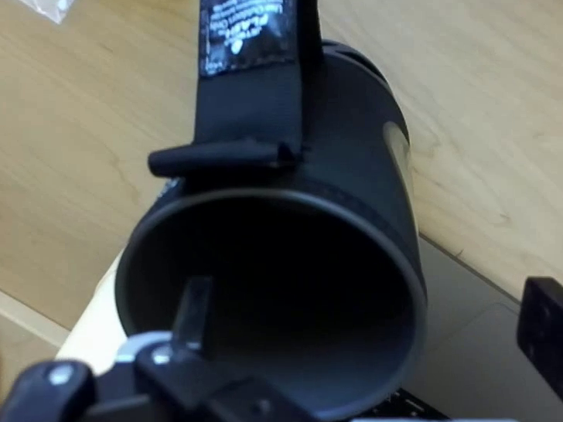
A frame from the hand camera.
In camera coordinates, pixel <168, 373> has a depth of 4 inches.
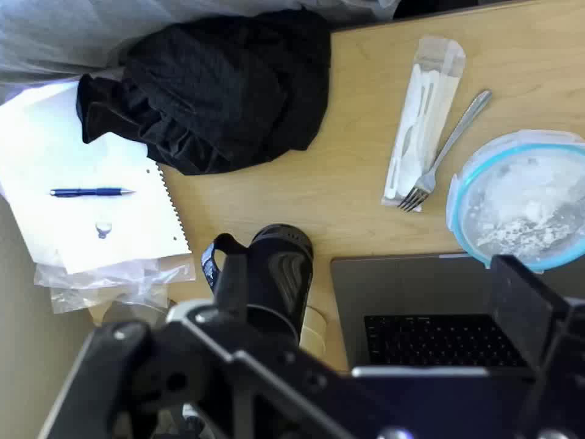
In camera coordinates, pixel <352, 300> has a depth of 27 inches.
